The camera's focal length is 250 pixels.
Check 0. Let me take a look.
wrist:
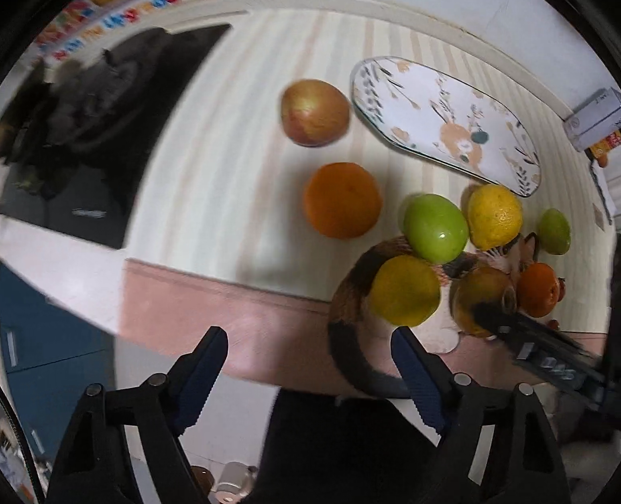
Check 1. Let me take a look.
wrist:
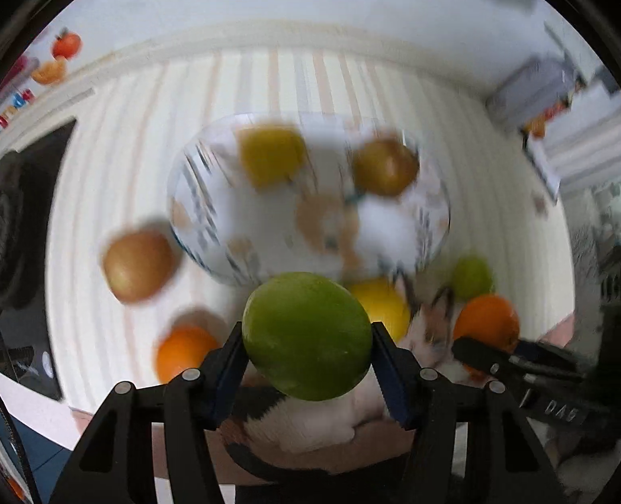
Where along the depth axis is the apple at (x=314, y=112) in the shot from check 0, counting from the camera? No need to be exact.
180 millimeters.

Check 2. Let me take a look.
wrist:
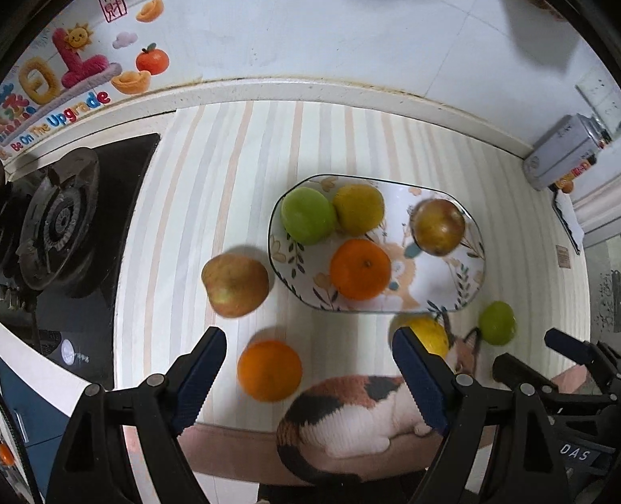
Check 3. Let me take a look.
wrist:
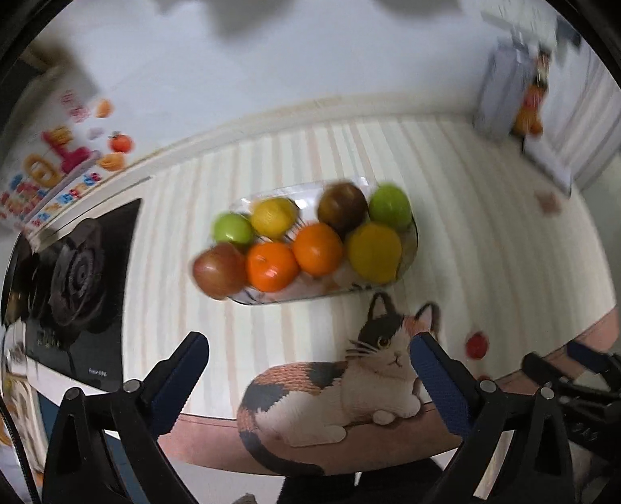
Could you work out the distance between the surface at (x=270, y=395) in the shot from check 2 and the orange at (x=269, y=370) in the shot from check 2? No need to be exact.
27 millimeters.

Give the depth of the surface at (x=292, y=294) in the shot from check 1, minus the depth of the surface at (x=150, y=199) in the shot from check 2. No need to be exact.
-194 millimeters.

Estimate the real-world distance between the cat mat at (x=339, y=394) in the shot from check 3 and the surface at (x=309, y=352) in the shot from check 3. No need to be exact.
64 millimeters.

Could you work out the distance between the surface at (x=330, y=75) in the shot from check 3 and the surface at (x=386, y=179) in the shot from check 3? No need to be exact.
206 millimeters.

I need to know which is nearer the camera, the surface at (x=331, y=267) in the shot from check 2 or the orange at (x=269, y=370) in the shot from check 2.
The orange at (x=269, y=370) in the shot from check 2.

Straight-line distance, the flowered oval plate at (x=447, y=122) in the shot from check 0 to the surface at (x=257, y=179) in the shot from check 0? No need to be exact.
236 millimeters.

